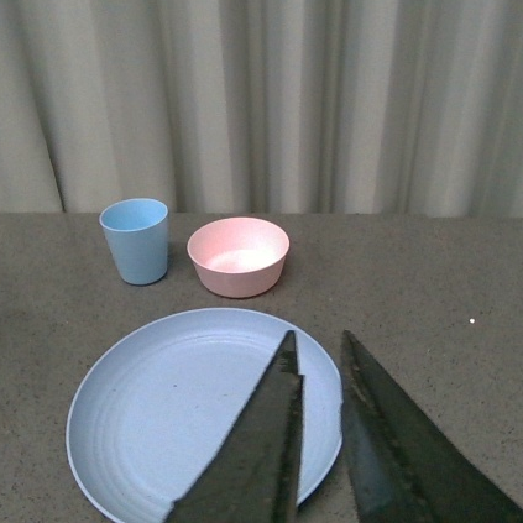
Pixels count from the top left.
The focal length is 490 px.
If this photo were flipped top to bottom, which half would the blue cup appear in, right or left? Left
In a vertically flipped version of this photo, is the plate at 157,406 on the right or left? Left
